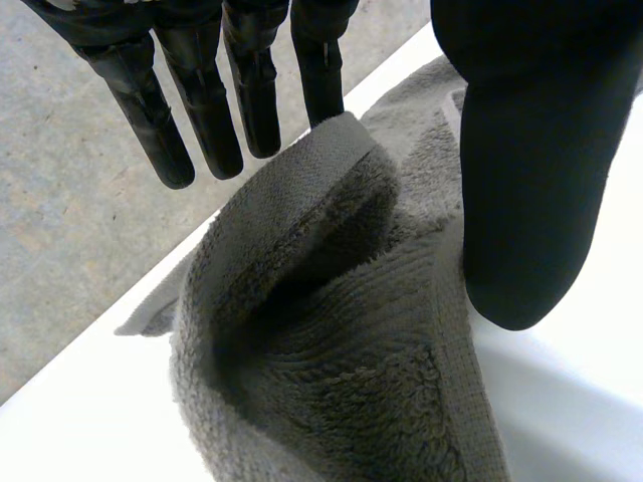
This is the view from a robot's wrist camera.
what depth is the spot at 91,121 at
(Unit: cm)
About 59 cm from the camera.

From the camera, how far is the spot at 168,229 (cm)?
66 cm.

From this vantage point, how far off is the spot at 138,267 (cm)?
It's 64 cm away.

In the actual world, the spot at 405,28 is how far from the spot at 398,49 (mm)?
Roughly 54 mm.

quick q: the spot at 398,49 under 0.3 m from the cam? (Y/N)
N

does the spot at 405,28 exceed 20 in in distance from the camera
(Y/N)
Y

